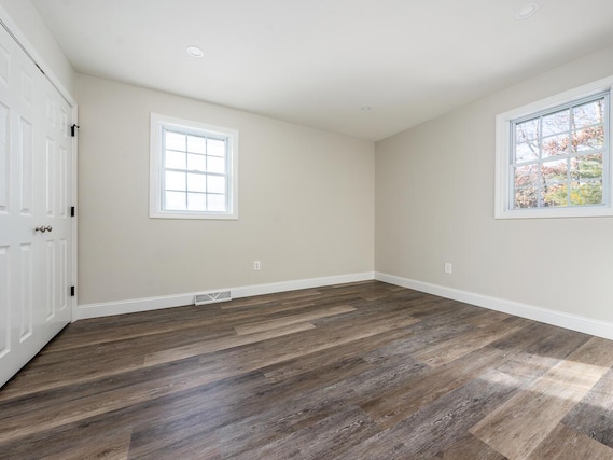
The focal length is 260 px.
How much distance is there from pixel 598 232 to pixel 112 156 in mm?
4776

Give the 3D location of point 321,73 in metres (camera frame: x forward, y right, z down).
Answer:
(2.72, 0.17, -1.61)

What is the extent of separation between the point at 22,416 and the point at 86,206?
81.0 inches

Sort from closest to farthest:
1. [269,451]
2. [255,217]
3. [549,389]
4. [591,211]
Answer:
1. [269,451]
2. [549,389]
3. [591,211]
4. [255,217]

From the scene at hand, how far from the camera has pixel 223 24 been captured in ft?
6.92

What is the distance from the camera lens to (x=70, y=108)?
8.84 ft

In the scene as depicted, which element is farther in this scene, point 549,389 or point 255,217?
point 255,217

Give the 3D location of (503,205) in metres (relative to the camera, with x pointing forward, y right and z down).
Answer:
(2.89, 2.26, -0.28)

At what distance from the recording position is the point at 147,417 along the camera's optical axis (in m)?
1.36

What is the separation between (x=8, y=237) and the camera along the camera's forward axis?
169 centimetres

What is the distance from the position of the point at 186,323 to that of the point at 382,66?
3.18 meters

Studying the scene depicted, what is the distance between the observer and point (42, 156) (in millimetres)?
2134

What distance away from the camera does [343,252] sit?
446 centimetres

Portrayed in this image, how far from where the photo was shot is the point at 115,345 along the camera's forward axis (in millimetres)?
2206

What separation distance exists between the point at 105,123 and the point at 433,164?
4.01m

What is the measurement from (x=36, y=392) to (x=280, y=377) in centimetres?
138

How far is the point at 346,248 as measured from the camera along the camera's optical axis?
4491 millimetres

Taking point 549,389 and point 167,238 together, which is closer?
point 549,389

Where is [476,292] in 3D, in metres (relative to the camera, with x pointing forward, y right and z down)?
(3.11, 2.09, 0.76)

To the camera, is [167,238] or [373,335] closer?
[373,335]

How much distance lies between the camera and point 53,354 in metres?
2.06

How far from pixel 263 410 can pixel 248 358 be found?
0.60 metres

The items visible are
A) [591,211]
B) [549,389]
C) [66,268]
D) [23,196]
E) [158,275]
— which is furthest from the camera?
[158,275]
